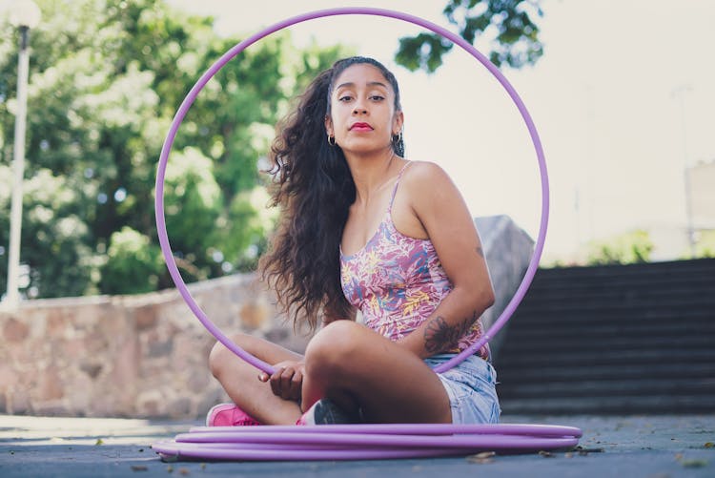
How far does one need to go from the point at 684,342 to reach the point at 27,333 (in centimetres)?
602

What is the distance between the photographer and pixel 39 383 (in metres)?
7.81

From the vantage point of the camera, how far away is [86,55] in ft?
53.2

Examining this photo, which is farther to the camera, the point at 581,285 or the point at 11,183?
the point at 11,183

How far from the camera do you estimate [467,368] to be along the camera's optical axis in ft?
8.94

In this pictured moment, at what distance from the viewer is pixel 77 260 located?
15695 millimetres

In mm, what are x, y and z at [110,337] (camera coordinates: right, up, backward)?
(-2210, -877, -7723)

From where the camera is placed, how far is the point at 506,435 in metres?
2.54

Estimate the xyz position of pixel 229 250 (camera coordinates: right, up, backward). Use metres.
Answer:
(-2.60, -0.23, -17.53)

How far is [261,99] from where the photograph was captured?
19.0 meters

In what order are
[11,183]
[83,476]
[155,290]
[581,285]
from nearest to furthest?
[83,476]
[581,285]
[11,183]
[155,290]

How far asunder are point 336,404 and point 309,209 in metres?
0.95

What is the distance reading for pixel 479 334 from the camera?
9.25 feet

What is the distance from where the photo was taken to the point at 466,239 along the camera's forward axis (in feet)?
8.71

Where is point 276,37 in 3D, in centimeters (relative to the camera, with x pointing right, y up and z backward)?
(-177, 441, -1897)

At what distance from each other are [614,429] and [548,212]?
7.75 feet

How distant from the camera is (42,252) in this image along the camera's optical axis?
15375 mm

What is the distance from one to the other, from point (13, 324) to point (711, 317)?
665 cm

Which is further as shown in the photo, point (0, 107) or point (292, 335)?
point (0, 107)

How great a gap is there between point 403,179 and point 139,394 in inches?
215

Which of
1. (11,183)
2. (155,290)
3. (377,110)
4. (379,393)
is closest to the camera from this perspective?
(379,393)

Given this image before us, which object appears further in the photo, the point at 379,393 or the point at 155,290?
the point at 155,290

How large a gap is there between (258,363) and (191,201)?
1428 centimetres
